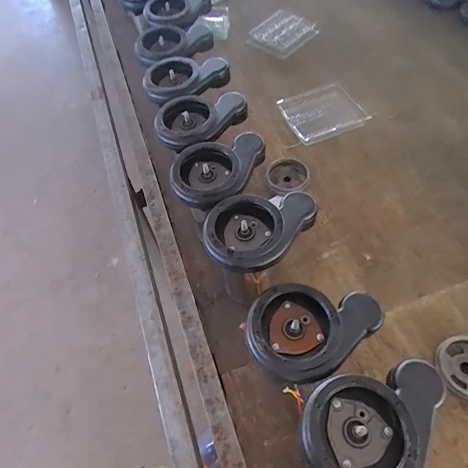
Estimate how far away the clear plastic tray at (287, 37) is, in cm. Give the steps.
Edges: (247, 42), (319, 31)
Actual size ≈ 21.6 cm
Size in pixels = √((319 - 247)² + (42 - 31)²) = 73 px
Focal length ≈ 370 px
Distance from the camera = focal length × actual size / size in pixels = 370 × 21.6 / 73 = 109.5 cm
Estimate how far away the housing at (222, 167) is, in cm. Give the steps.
Edges: (174, 192), (264, 143)
Actual size ≈ 16.7 cm
Size in pixels = √((264 - 174)² + (192 - 143)²) = 102 px
Distance from the camera = focal length × actual size / size in pixels = 370 × 16.7 / 102 = 60.6 cm
